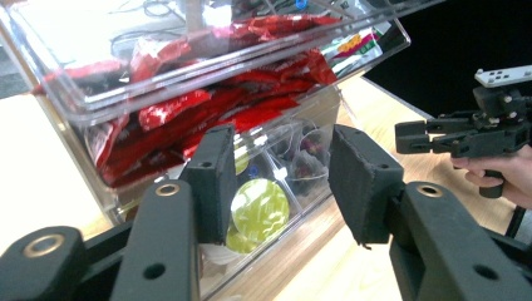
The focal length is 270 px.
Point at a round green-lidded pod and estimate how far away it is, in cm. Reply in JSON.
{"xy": [259, 212], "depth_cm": 23.2}
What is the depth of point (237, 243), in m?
0.219
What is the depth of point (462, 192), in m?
0.407
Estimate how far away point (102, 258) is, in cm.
6.6
